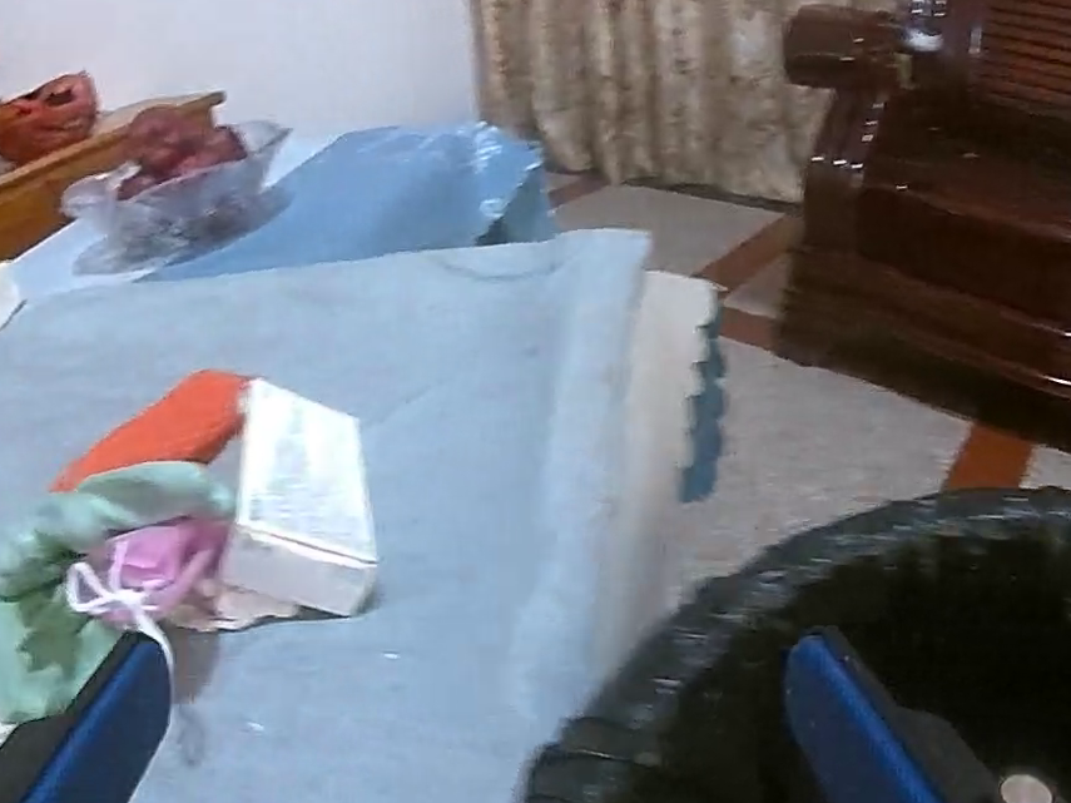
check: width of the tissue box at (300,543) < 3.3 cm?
no
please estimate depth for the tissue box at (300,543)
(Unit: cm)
approx. 28.0 cm
